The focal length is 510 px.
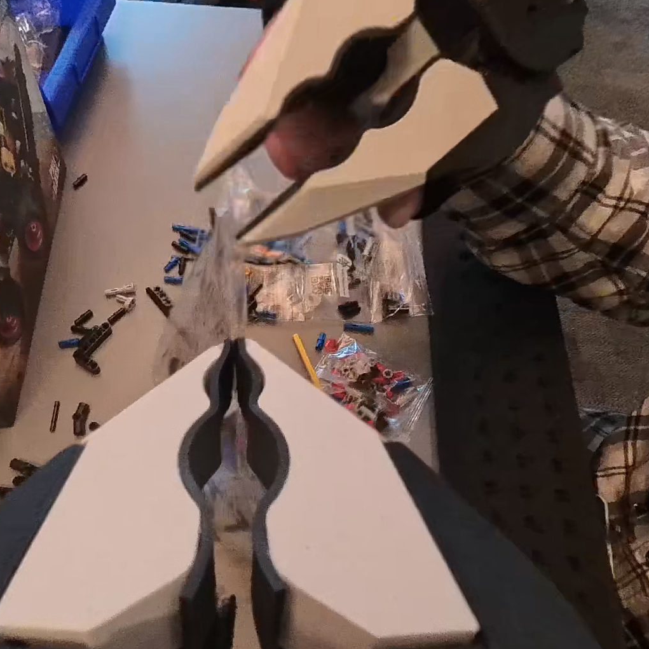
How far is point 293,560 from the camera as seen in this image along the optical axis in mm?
69

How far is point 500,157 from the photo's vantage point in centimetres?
19.7

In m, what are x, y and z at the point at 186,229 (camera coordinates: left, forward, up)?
(0.126, 0.453, 0.080)

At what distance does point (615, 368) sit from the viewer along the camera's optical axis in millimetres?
1363

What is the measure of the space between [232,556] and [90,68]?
529 millimetres

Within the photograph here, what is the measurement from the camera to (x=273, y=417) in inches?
3.93

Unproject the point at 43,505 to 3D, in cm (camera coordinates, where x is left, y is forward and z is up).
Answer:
(4.5, 7.2, -2.9)

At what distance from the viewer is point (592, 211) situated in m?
0.381

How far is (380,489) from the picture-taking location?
0.085 meters

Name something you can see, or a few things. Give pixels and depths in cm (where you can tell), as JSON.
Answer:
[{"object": "clear plastic parts bag", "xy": [213, 291]}, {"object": "grey table", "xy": [166, 86], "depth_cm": 56.3}]

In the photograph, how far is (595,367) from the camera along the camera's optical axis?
1356 mm

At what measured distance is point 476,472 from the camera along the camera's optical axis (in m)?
0.359
